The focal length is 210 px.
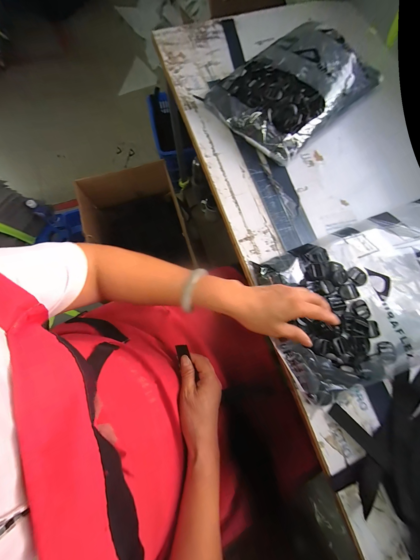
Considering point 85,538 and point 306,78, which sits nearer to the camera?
point 85,538

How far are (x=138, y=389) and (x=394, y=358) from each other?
44.2cm

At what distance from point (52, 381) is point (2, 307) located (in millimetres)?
79

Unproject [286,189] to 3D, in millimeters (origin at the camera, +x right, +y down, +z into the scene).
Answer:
(170, -201, 458)

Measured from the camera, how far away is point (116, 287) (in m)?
0.297

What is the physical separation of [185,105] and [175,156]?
544 millimetres

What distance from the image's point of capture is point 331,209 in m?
0.453

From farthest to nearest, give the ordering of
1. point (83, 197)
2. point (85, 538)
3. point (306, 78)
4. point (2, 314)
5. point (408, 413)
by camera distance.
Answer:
point (83, 197)
point (306, 78)
point (408, 413)
point (2, 314)
point (85, 538)

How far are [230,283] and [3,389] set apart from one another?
0.251 meters

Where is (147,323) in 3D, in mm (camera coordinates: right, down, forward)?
(-119, 82, 392)

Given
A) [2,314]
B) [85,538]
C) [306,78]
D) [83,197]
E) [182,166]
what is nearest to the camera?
[85,538]

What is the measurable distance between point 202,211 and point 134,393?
92.9 cm

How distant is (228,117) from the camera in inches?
19.05

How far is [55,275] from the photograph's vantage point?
24.0 cm

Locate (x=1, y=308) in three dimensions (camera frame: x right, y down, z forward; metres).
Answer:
(-0.183, 0.025, 0.180)

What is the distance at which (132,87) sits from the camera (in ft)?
4.913

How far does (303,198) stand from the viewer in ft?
1.495

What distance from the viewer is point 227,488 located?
0.347 metres

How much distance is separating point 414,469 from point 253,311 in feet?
1.220

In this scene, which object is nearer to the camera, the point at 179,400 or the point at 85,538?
the point at 85,538

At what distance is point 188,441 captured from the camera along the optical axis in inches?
10.78

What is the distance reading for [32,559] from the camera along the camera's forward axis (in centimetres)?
13.1

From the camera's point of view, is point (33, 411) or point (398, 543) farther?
point (398, 543)
